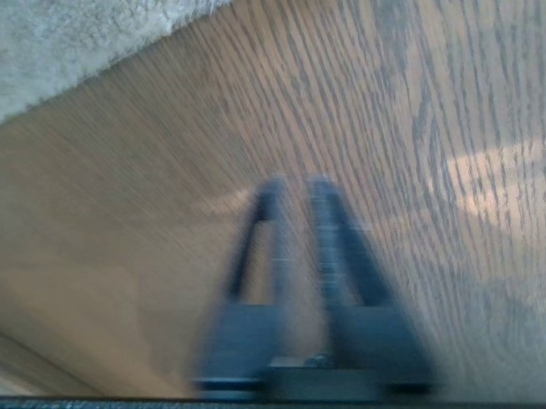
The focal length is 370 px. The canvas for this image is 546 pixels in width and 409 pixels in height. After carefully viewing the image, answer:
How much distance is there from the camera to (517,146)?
21.6 centimetres

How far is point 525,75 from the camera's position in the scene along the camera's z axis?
0.19 m

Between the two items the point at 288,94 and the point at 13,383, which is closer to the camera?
the point at 288,94

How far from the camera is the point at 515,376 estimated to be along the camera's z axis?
38.5 centimetres

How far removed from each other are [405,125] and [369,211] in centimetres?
7.6

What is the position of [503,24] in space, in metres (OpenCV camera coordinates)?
(0.110, -0.086, 0.176)

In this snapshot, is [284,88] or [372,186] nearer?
[284,88]

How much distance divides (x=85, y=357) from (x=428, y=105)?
2.302 ft

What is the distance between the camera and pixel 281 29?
0.651 feet

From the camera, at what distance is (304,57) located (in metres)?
0.21

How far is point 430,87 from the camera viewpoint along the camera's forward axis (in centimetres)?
20.4

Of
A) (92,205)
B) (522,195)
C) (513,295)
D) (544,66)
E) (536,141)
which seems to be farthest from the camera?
(92,205)

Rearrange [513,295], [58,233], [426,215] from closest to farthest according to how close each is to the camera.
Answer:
[426,215] → [513,295] → [58,233]

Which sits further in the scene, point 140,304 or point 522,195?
point 140,304

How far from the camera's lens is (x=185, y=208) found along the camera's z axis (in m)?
0.32

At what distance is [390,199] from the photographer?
0.26 metres

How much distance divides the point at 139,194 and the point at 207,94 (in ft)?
0.42

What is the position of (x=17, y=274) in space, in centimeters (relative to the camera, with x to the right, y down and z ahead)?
(-34.3, 9.4, 48.2)

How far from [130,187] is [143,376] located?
0.49m

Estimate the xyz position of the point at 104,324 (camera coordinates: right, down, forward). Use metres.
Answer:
(-0.251, 0.179, 0.536)

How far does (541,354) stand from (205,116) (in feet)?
1.23

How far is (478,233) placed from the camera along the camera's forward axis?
26.7 cm

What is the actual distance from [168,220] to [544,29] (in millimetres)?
294
